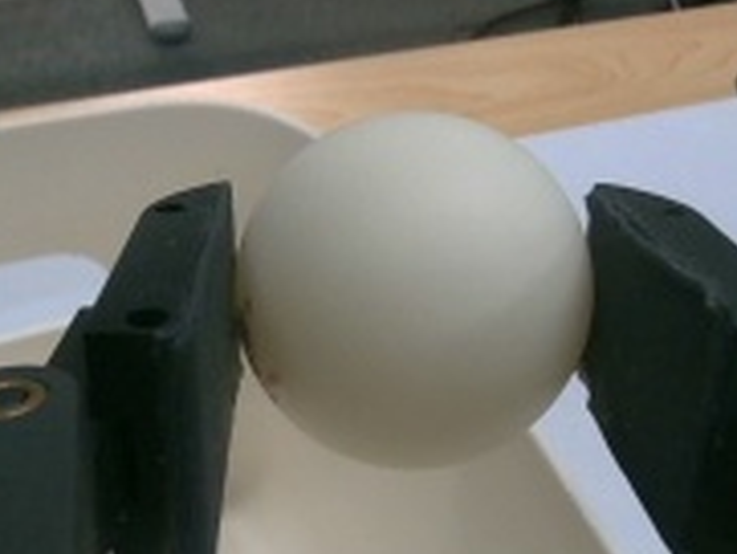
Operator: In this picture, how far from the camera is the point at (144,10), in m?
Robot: 1.554
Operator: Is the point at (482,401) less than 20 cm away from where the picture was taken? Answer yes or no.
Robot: yes
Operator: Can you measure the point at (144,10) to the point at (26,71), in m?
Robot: 0.231
